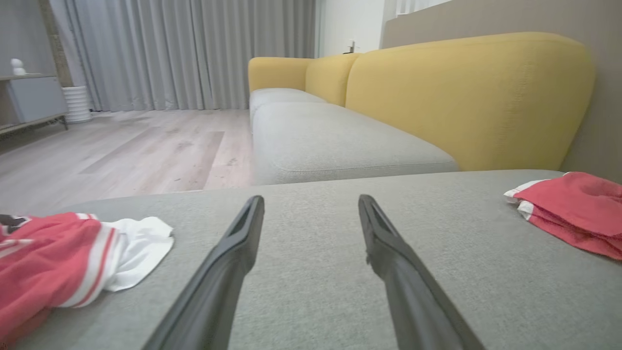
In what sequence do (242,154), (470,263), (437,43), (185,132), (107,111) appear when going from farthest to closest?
(107,111) > (185,132) > (242,154) > (437,43) > (470,263)

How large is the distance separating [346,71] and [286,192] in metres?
1.46

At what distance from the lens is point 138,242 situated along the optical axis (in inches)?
9.17

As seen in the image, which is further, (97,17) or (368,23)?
(97,17)

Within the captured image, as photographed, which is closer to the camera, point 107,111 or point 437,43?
point 437,43

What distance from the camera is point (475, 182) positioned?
41.0 centimetres

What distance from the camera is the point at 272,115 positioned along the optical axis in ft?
3.57

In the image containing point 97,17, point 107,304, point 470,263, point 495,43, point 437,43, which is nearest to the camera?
point 107,304

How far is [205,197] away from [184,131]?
217.7 cm

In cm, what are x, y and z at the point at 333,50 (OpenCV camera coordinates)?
(24.8, -153.1, 266.4)

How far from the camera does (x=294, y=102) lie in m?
1.47

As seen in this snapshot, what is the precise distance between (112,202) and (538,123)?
93.3 cm

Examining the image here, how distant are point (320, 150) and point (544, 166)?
65.5 centimetres

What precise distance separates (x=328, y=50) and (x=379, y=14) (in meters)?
1.21

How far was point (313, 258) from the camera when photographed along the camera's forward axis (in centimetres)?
22.6

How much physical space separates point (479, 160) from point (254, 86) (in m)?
2.50

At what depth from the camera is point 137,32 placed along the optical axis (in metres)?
2.82

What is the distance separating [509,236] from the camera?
0.857 ft

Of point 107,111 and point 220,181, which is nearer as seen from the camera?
point 220,181

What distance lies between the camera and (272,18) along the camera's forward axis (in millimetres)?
3124

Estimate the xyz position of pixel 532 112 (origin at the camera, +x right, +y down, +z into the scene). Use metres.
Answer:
(0.562, -0.186, 0.578)

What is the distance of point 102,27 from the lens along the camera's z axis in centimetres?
271.1

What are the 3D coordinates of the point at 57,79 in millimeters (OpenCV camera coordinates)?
(-2288, -949, 1996)
